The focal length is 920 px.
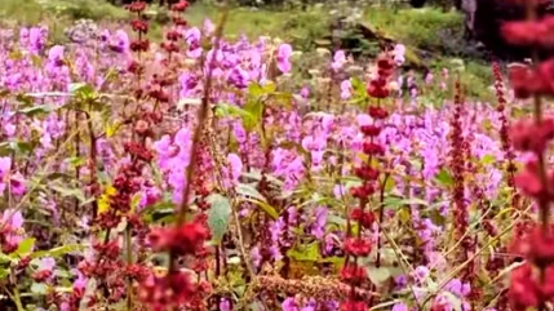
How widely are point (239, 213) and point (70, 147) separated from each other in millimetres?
933

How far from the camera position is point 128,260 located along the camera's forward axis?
2094 millimetres

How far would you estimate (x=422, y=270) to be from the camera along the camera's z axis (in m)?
2.59

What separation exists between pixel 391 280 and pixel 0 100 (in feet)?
6.52

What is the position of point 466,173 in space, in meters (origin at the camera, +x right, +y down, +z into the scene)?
(0.70, 0.07, 3.43)

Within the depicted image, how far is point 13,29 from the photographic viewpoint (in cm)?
815

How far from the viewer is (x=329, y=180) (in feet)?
10.1

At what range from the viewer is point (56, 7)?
60.2ft

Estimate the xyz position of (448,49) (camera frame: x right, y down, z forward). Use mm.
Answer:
(4340, -2673, 23586)

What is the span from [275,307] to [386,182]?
57 centimetres

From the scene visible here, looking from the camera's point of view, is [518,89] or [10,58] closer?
[518,89]

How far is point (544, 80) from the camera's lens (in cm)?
68

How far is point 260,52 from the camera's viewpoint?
448 centimetres

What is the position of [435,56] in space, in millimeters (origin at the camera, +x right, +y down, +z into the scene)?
(3852, -2409, 22626)

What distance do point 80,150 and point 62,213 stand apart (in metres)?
0.67

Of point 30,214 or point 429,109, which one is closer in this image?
point 30,214

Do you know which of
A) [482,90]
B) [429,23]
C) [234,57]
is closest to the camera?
[234,57]

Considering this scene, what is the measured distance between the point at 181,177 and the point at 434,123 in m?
2.47

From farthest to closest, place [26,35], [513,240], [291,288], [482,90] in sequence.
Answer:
1. [482,90]
2. [26,35]
3. [513,240]
4. [291,288]

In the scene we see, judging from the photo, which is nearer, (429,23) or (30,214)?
(30,214)

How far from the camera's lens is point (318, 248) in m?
3.10

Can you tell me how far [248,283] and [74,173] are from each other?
3.90ft

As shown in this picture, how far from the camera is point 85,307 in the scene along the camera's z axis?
1.81 meters
